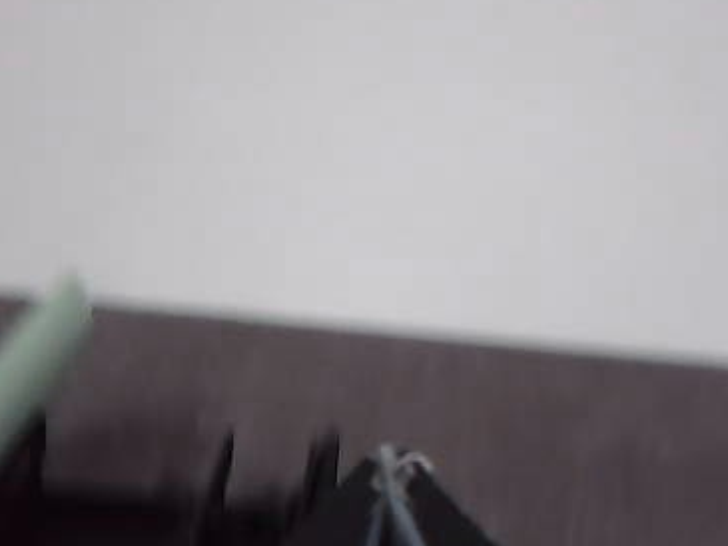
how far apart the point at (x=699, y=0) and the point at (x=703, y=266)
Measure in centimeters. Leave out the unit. 22.9
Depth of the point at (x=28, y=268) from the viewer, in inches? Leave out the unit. 33.1
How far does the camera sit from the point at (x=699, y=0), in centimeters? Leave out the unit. 70.3
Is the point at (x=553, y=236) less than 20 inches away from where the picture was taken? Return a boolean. false
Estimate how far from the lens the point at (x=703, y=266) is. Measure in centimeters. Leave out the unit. 79.3
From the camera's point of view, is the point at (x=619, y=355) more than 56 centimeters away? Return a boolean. true
